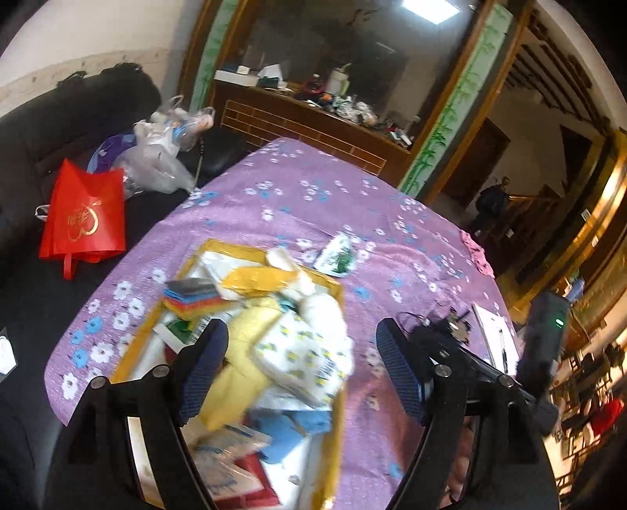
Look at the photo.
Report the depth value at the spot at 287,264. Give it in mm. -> Approximately 288 mm
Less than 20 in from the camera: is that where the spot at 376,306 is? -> Yes
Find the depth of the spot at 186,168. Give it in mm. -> Approximately 923 mm
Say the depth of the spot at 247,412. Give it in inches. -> Approximately 6.9 in
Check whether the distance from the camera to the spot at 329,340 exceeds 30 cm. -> No
